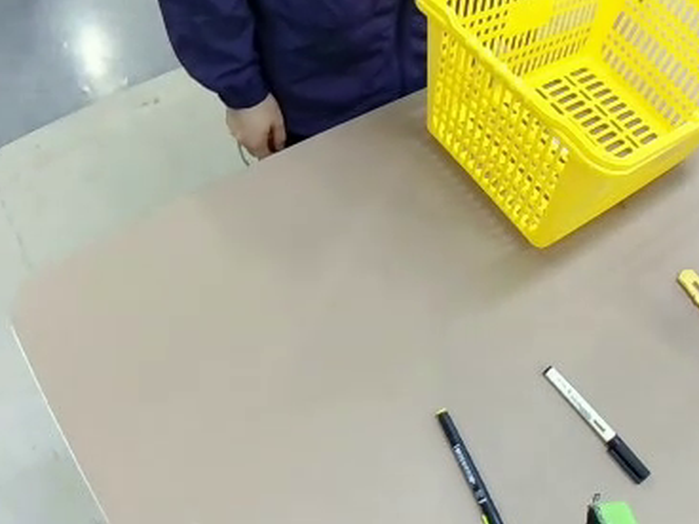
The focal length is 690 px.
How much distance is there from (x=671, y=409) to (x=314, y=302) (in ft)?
1.182

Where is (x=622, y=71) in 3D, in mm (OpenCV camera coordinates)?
(342, -246, 802)

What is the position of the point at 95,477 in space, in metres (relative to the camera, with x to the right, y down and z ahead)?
(-0.211, 0.176, 0.524)

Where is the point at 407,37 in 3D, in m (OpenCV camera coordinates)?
(0.074, -0.292, 0.857)

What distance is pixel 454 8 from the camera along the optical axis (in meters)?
0.645

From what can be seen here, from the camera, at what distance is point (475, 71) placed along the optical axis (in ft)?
1.897

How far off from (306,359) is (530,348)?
209mm

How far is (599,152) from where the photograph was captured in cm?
50.4

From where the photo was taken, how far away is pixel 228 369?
58.5 centimetres

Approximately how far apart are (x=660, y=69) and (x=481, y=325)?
407mm

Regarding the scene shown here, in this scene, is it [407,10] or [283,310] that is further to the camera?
[407,10]

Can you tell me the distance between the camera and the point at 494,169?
64.3 cm

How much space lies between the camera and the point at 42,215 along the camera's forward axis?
1.681 m

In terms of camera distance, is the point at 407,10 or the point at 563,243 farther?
the point at 407,10

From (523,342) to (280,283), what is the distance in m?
0.233

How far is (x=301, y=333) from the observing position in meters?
0.610

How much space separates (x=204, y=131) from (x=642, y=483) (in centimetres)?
157.3

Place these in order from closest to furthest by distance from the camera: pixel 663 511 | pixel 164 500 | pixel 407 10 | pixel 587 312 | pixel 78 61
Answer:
1. pixel 164 500
2. pixel 663 511
3. pixel 587 312
4. pixel 407 10
5. pixel 78 61

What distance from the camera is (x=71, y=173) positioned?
1.758m

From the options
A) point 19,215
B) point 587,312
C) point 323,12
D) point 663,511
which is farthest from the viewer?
point 19,215

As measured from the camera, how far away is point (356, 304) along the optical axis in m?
0.629

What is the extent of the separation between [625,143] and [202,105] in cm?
140.9

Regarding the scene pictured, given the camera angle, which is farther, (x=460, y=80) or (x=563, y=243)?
(x=563, y=243)
